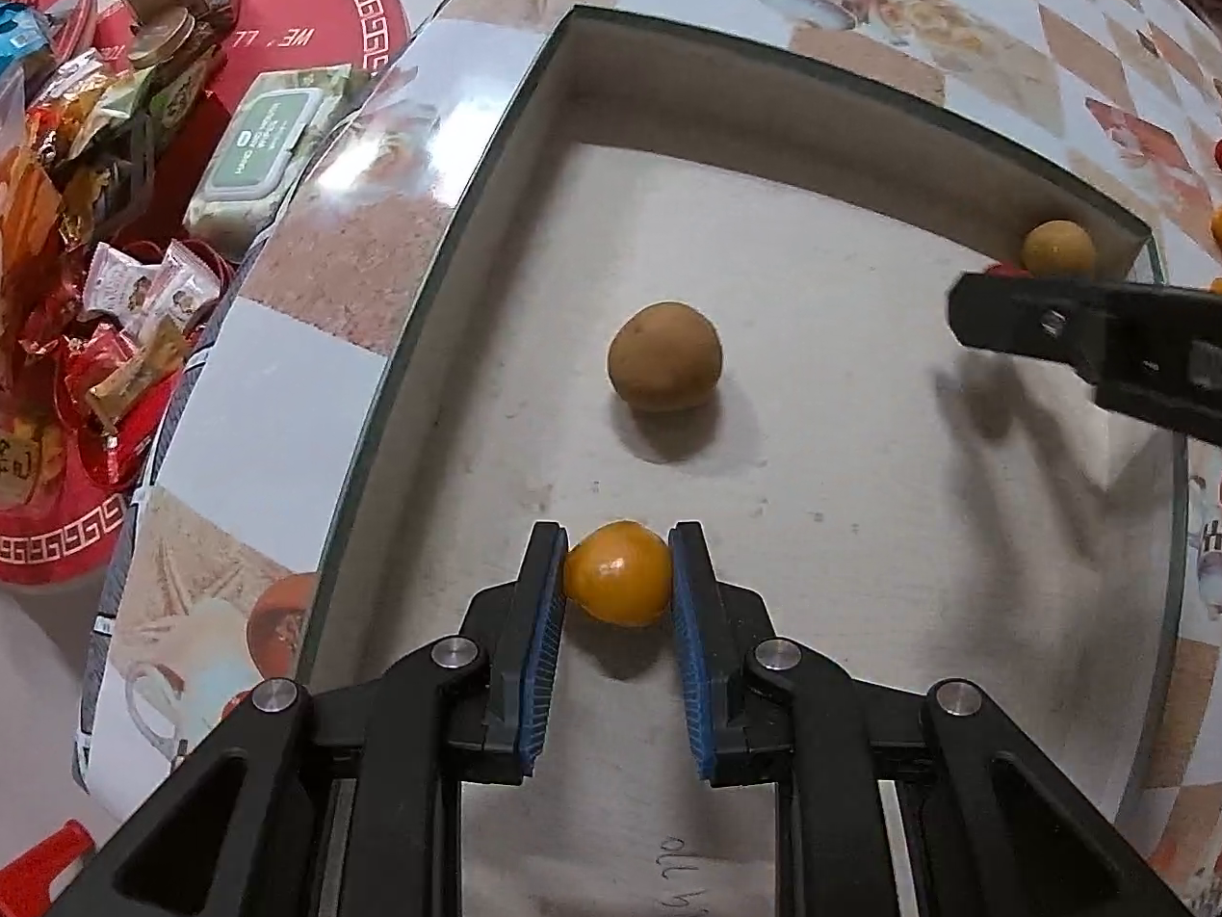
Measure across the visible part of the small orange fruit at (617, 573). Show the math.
Actual size ~ 2.0 cm
Endpoints: (616, 625), (620, 520)
Apparent size = sqrt((620 - 616)**2 + (625 - 520)**2) = 105 px
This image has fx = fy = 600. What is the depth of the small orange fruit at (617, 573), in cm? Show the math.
Depth = focal length * actual size / apparent size = 600 * 2.0 / 105 = 11.4 cm
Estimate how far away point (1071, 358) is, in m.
0.096
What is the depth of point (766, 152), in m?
0.170
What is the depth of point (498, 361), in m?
0.146
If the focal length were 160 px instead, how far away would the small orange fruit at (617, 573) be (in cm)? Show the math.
Depth = focal length * actual size / apparent size = 160 * 2.0 / 105 = 3.0 cm
